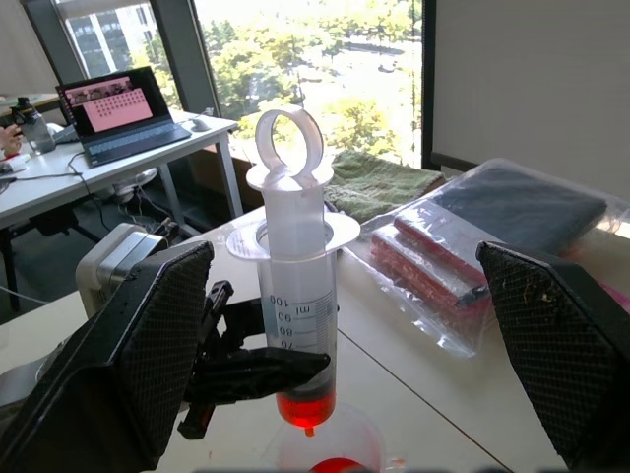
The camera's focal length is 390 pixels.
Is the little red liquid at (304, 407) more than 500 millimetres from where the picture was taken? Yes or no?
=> No
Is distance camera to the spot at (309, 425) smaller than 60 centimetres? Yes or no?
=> Yes
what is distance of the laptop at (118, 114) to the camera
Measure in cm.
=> It's roughly 132.6 centimetres from the lens.
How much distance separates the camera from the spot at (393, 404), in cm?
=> It's roughly 36.2 centimetres from the lens.
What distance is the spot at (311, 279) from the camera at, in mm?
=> About 198 millimetres.
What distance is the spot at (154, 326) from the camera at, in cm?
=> The camera is 6.9 centimetres from the spot at (154, 326).
